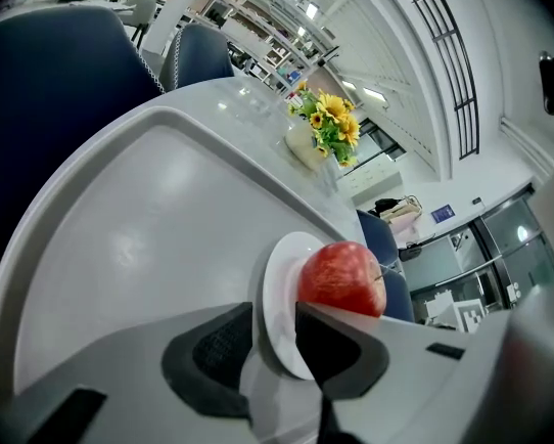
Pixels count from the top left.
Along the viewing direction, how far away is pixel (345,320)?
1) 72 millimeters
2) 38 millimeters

1

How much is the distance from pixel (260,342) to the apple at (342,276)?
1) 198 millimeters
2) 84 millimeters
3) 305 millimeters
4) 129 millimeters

2

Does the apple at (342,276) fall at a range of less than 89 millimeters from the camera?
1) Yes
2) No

2

